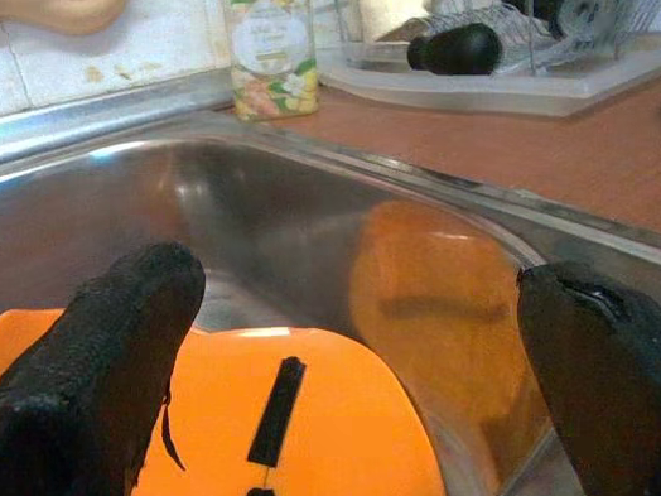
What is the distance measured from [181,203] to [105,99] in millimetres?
132

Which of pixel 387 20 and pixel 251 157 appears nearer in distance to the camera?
pixel 251 157

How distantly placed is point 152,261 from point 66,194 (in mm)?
339

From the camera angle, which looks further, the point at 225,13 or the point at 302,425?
the point at 225,13

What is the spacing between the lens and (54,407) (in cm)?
5.8

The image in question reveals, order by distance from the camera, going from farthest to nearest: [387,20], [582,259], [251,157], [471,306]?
[387,20] → [251,157] → [471,306] → [582,259]

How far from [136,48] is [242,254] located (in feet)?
0.740

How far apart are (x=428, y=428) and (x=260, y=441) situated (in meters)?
0.099

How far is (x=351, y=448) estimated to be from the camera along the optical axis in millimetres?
295

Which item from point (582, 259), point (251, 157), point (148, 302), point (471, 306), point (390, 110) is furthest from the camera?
point (390, 110)

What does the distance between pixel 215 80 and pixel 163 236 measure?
18.0 centimetres

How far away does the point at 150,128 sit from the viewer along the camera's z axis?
423mm

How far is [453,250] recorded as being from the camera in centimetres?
26.1

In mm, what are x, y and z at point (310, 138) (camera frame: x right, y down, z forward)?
(-15, -81, 374)

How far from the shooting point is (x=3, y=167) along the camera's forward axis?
368mm

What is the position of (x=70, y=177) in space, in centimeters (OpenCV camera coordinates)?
(-19.7, -5.3, 37.6)

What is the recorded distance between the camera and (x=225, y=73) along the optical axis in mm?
510

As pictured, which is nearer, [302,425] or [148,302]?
[148,302]

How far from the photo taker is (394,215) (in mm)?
290

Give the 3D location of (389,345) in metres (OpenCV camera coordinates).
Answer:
(0.038, 0.064, 0.336)

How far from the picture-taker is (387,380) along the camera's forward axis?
1.101 ft

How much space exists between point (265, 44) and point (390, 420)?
0.999 ft

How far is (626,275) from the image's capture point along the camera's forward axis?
0.195 meters
